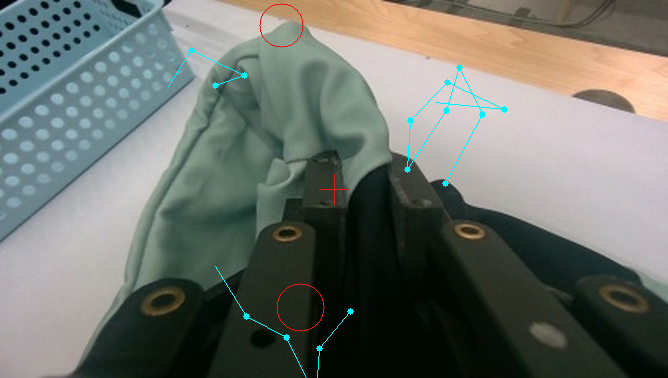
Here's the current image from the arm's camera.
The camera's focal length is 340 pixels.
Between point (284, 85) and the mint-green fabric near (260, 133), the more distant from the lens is the mint-green fabric near (260, 133).
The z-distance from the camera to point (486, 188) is 24.3 cm.
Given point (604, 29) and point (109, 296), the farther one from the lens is point (604, 29).
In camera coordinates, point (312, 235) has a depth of 7.5 cm.
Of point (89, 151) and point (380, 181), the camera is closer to point (380, 181).
